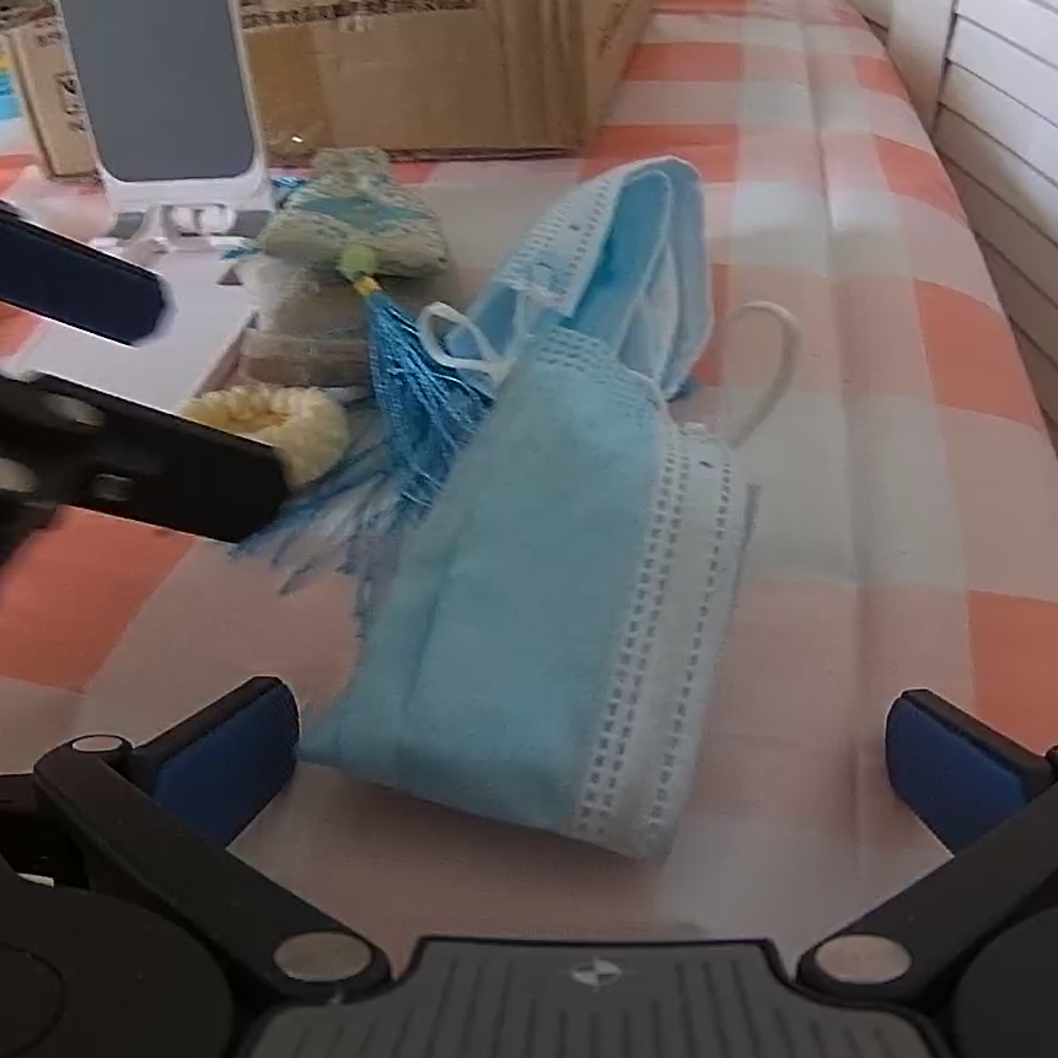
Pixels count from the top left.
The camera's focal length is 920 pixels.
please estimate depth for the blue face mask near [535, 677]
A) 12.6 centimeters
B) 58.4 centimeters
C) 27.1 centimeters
A)

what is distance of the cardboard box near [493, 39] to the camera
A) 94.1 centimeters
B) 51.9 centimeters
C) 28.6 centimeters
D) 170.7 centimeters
C)

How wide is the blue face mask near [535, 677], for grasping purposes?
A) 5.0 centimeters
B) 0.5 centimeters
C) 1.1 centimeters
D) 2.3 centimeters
A)

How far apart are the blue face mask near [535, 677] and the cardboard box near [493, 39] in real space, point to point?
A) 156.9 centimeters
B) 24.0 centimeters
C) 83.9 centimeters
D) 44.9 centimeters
B)

